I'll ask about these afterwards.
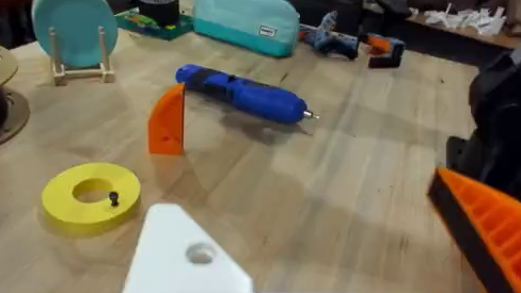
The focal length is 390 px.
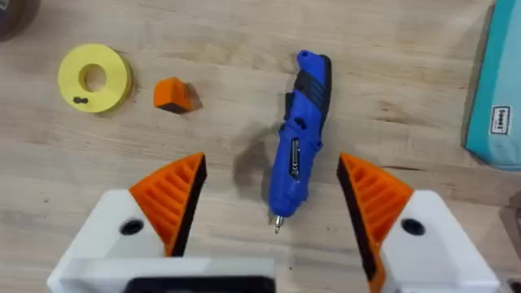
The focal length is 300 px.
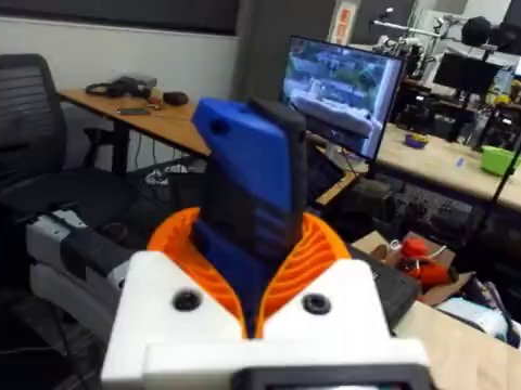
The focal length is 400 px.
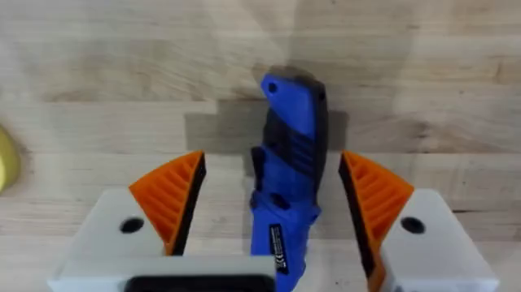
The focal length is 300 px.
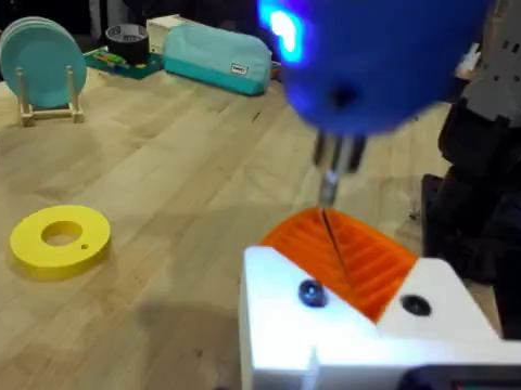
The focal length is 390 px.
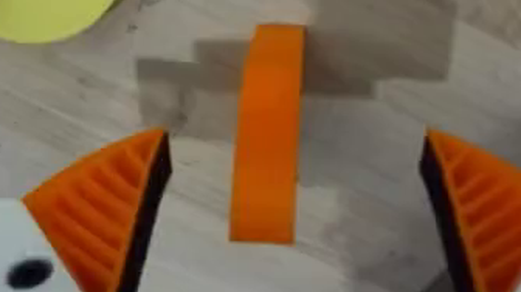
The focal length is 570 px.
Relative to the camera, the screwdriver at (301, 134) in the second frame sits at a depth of 0.36 m.
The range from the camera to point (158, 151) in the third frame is 2.91 m.
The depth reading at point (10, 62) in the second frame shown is 0.40 m.
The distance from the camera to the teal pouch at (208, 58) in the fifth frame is 0.77 m.
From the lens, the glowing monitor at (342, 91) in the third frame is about 1.41 m away.
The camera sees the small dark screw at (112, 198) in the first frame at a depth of 0.35 m.
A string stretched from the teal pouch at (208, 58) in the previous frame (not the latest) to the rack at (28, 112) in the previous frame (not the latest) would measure 0.35 m.
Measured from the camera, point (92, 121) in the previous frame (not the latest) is 0.58 m away.
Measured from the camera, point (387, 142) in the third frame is 2.33 m away.
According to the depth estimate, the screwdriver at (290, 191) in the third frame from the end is 0.22 m from the camera.
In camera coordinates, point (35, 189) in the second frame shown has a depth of 0.40 m.
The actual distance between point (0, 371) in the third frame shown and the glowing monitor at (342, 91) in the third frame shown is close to 1.57 m.
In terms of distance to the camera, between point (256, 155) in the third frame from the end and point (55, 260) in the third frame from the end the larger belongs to point (55, 260) in the third frame from the end.
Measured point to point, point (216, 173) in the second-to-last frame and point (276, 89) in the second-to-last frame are 0.36 m apart.
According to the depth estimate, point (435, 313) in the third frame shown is 0.82 m from the camera.
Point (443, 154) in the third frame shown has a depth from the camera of 2.31 m.
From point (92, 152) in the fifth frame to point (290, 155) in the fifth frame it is 0.28 m.
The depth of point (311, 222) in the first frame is 0.40 m.
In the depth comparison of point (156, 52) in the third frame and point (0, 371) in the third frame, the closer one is point (0, 371) in the third frame.
